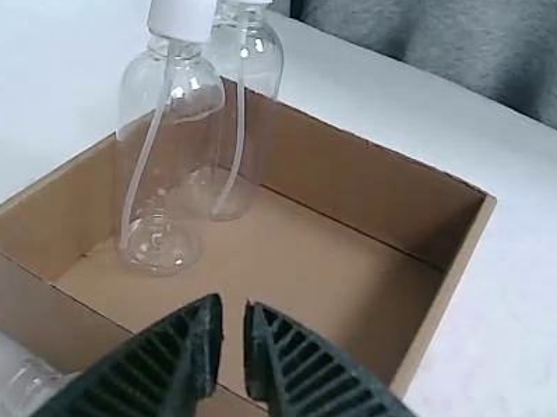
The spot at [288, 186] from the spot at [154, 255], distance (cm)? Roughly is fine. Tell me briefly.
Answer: Estimated: 9 cm.
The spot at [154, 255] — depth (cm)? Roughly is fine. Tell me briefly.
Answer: Estimated at 29 cm.
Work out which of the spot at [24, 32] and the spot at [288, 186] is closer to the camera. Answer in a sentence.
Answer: The spot at [288, 186] is closest.
